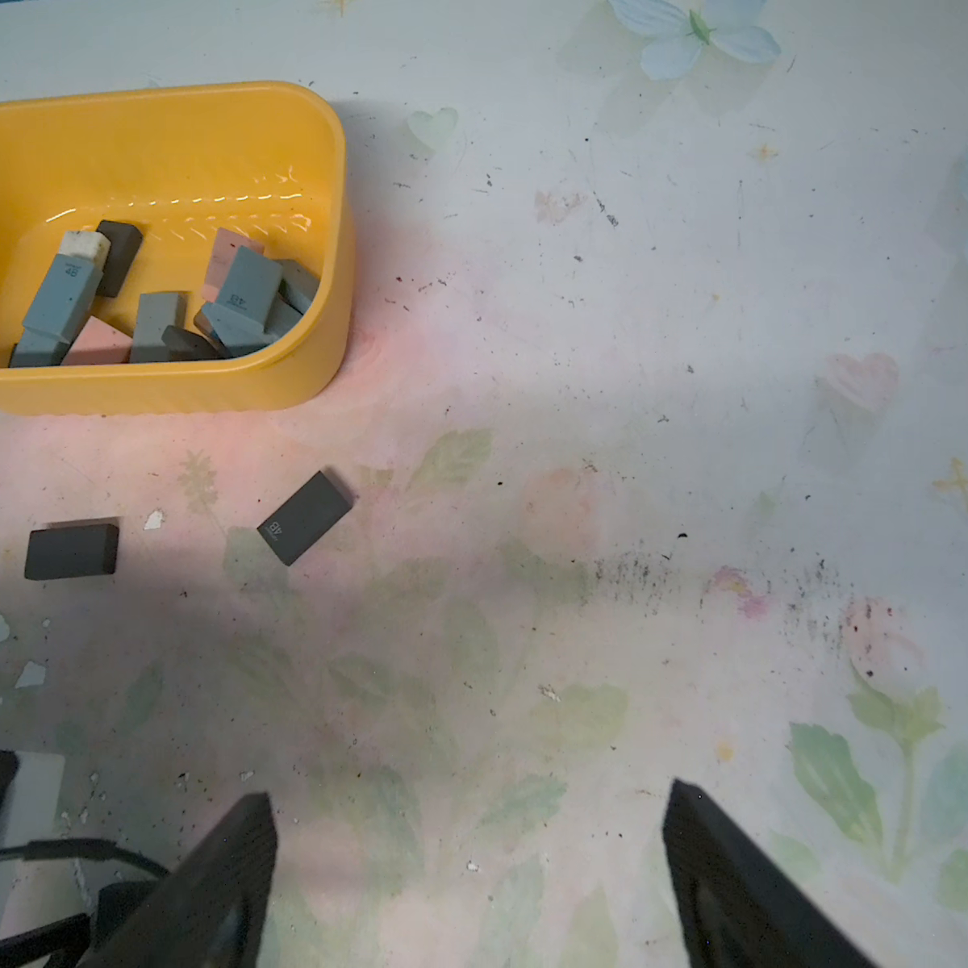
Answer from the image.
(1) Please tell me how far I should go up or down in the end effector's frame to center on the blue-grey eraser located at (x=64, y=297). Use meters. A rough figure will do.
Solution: Up by 0.05 m.
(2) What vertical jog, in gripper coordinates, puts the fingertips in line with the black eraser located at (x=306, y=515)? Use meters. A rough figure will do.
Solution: Down by 0.05 m.
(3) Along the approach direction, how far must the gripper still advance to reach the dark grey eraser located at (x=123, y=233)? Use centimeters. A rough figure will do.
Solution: 31 cm.
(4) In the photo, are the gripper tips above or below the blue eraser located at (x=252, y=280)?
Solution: Below.
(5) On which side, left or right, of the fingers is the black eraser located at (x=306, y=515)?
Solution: Left.
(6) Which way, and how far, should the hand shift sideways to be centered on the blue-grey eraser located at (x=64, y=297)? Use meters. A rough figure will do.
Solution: Left by 0.22 m.
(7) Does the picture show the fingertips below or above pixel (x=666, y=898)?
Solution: Above.
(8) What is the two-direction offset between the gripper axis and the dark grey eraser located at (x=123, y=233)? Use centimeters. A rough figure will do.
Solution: Left by 21 cm; up by 8 cm.
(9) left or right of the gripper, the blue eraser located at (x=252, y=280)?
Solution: Left.
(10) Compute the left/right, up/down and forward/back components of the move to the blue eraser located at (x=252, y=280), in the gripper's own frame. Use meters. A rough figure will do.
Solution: Left by 0.11 m; up by 0.06 m; forward by 0.24 m.
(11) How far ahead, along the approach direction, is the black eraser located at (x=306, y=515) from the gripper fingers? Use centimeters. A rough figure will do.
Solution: 19 cm.
